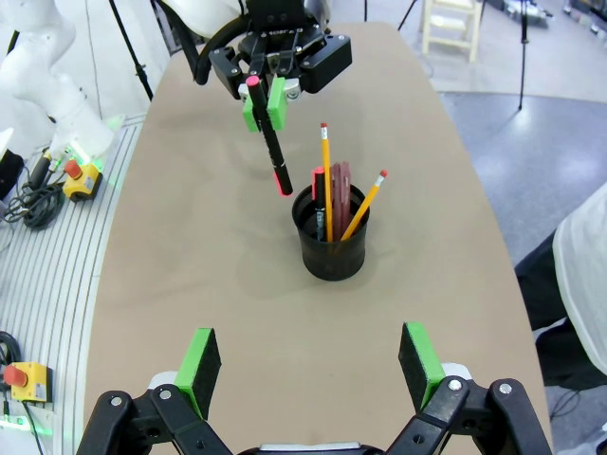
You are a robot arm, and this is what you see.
Any idea how far point <377, 82> is from the reddish-brown pen at <339, 195>?
approximately 38.3 cm
Any idea how far point <132, 273> is from point <542, 182>?
approximately 197.1 cm
Any idea how far point <90, 421> is from point <194, 216>?
approximately 44.7 cm
Any idea how far point <575, 338> is from point <311, 430>?
approximately 55.8 cm
Point <90, 421> and the reddish-brown pen at <339, 195>: which is further from the camera?
the reddish-brown pen at <339, 195>
is the camera less than 50 cm away from point <377, 82>
no
What depth does the camera see point <542, 182> at?
approximately 158.7 cm
